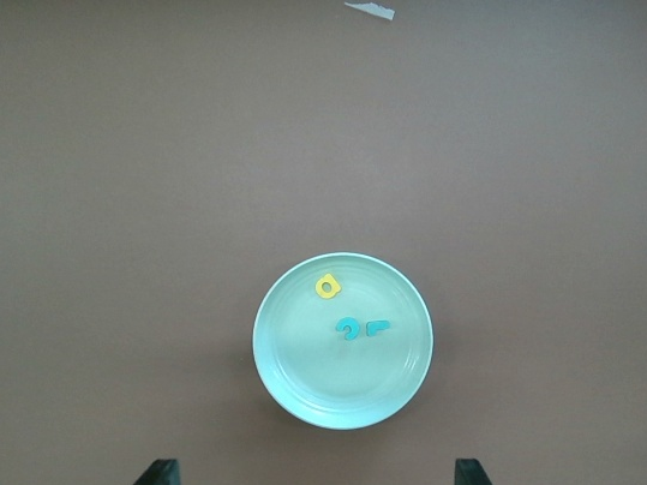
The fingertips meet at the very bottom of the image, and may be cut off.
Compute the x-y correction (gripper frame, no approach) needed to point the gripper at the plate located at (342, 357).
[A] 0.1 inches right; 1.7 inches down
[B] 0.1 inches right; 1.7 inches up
A
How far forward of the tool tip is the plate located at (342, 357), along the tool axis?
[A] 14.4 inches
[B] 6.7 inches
A
